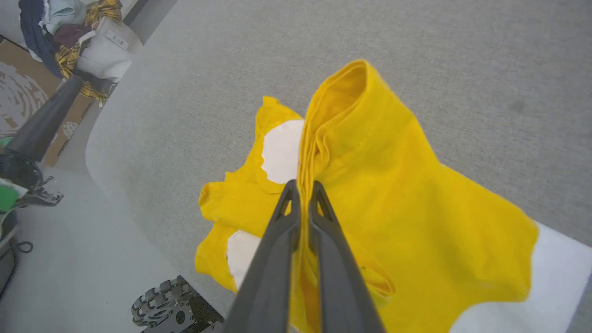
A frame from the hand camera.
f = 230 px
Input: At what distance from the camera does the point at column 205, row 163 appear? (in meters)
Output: around 0.283 meters
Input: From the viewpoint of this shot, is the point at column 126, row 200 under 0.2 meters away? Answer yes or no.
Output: no
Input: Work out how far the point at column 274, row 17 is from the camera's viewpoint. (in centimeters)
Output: around 32.4 centimeters
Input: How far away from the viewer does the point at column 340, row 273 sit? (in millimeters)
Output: around 61 millimeters
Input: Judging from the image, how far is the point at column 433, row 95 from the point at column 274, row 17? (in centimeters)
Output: around 24.8 centimeters
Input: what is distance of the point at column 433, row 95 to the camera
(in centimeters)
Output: around 19.7 centimeters
